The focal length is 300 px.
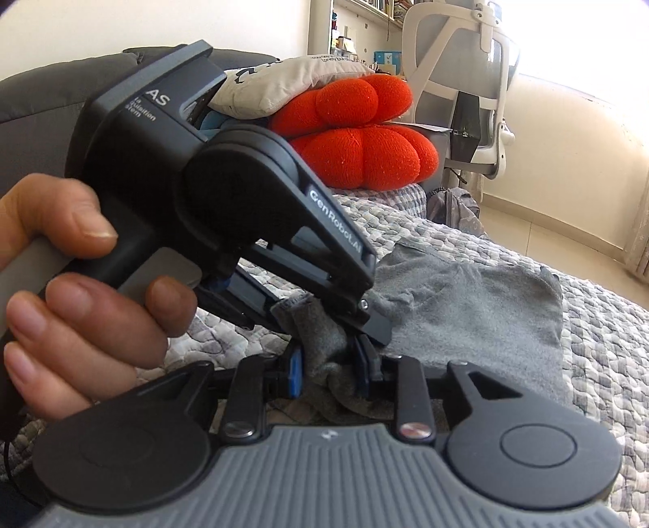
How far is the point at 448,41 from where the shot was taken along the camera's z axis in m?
0.725

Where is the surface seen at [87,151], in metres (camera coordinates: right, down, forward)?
(-0.084, -0.041, 0.074)

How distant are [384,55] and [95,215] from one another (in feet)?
7.417

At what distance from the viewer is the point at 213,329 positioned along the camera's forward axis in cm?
21.3

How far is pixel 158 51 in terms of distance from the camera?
646mm

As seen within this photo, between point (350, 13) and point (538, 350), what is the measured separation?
2050mm

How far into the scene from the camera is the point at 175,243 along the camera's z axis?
0.107 m

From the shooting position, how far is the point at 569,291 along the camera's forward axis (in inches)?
10.88

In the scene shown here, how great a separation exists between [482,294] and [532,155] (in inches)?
83.39

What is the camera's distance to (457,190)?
0.823 m

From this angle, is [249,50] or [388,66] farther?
[388,66]

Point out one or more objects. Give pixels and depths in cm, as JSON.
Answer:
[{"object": "orange cushion", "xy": [365, 134], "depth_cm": 55.3}, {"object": "white office chair", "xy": [467, 81], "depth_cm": 83.4}]

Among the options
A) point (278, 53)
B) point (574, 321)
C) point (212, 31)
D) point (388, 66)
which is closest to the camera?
point (574, 321)

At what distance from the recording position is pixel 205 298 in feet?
0.517

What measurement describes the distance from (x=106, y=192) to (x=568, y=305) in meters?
0.392

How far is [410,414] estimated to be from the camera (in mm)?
62

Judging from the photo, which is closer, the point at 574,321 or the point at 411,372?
the point at 411,372

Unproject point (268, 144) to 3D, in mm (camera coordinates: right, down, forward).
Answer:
(-19, -40, 89)
